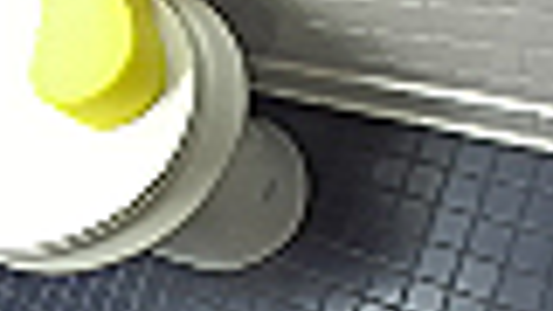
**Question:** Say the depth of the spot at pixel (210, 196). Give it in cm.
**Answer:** 75.6 cm.

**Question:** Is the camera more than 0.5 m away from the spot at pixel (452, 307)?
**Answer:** Yes.

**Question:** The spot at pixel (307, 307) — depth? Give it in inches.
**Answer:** 36.1 in.

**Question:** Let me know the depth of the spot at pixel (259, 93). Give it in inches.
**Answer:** 41.8 in.

